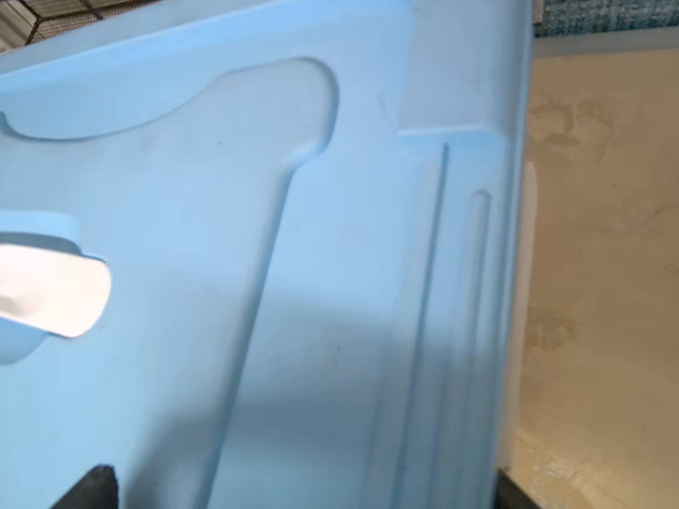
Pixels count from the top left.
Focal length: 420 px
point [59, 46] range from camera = 19.5 cm.
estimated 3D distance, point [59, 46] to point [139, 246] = 13.6 cm.
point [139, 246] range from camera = 13.1 cm.
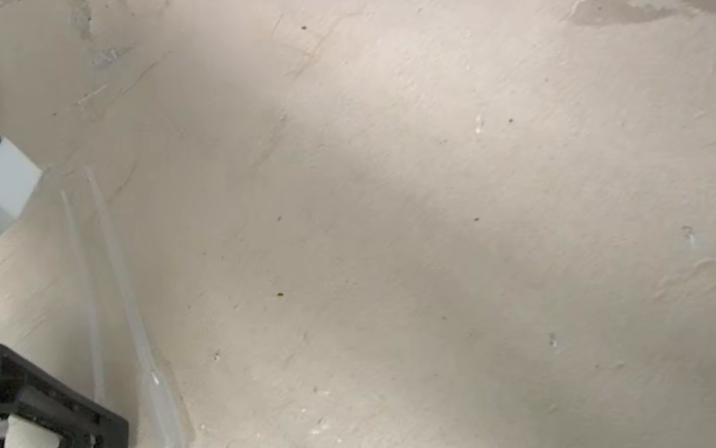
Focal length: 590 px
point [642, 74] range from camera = 22.9 cm.
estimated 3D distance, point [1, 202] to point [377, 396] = 15.3 cm.
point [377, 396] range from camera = 22.5 cm.
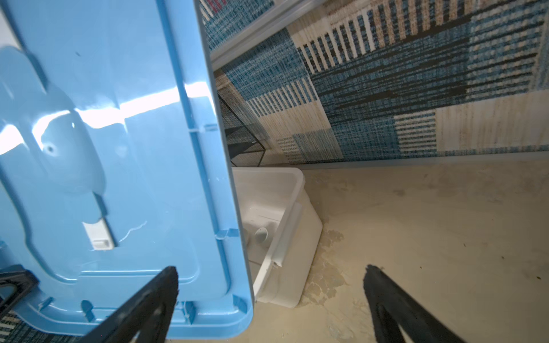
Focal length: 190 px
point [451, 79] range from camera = 32.9 cm.
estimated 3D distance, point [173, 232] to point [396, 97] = 44.3 cm.
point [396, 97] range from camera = 38.8 cm.
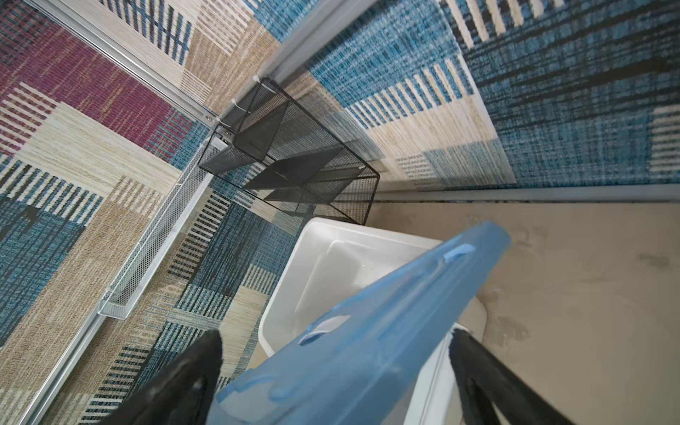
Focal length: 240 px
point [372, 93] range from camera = 39.0 cm.
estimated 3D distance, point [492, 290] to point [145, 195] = 79.1 cm.
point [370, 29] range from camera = 29.9 cm.
